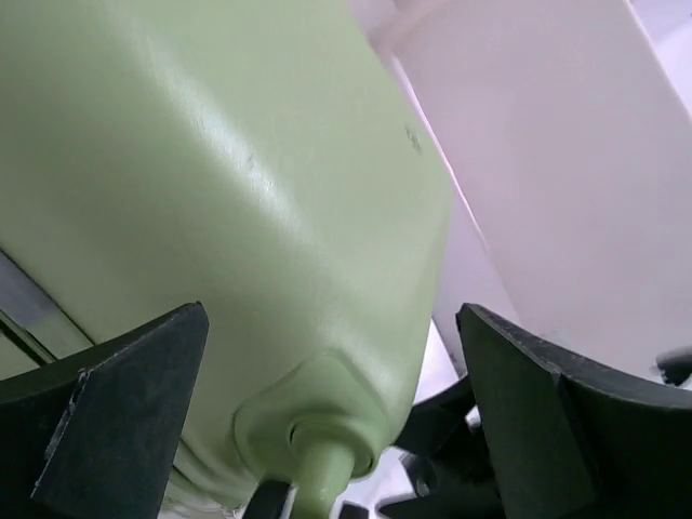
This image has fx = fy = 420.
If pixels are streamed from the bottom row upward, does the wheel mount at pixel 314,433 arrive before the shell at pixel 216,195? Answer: yes
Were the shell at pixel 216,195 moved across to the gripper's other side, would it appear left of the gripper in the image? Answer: no
